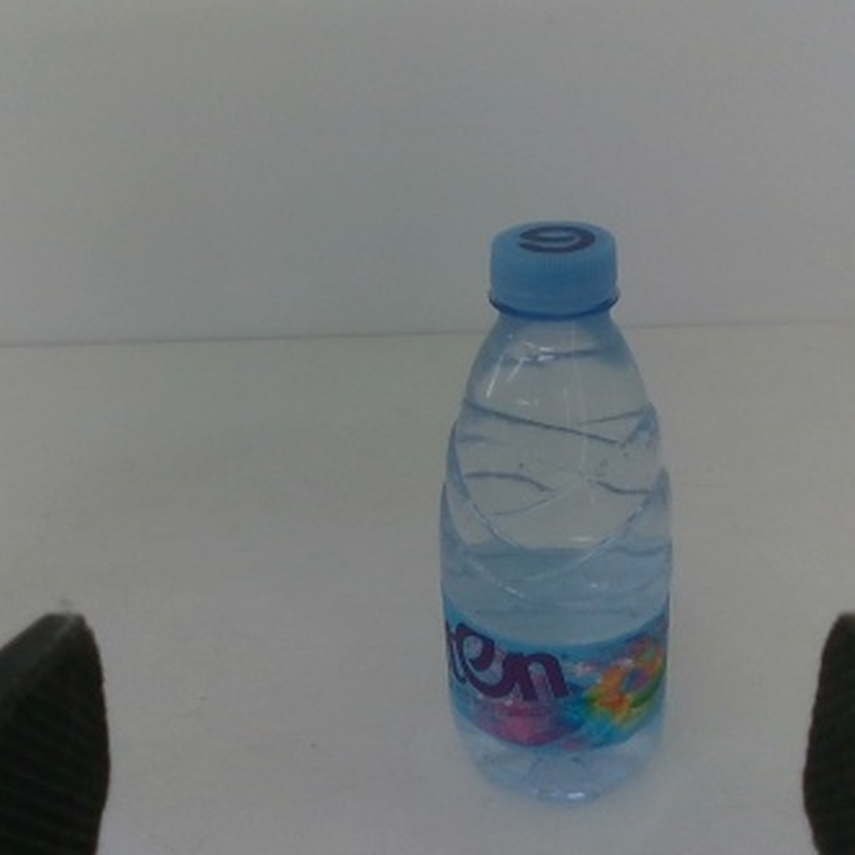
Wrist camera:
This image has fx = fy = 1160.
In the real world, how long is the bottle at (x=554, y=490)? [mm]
163
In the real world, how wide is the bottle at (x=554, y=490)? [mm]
60
